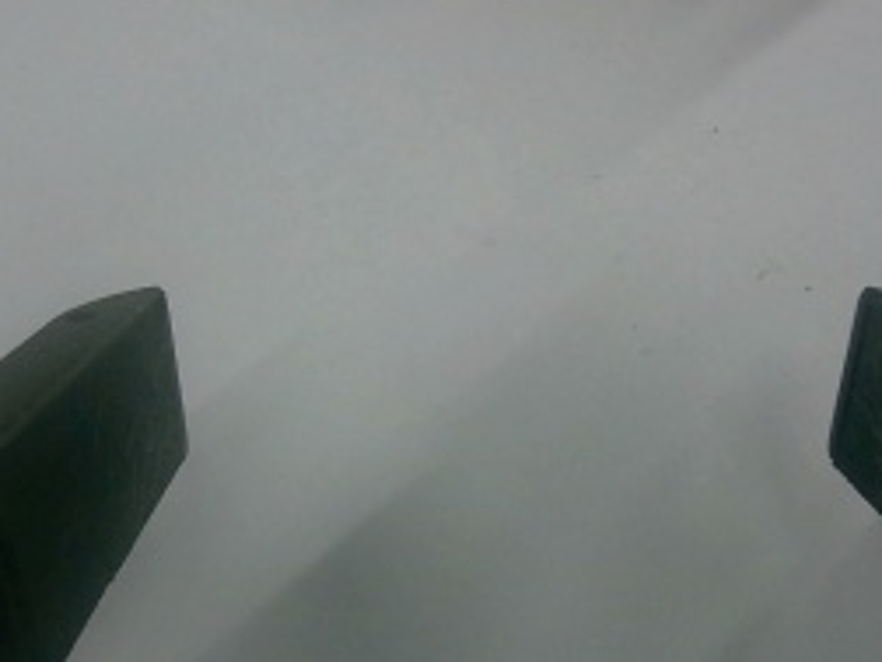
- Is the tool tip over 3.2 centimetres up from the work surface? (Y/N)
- N
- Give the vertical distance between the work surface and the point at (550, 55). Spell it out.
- zero centimetres
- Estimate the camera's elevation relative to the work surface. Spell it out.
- eleven centimetres
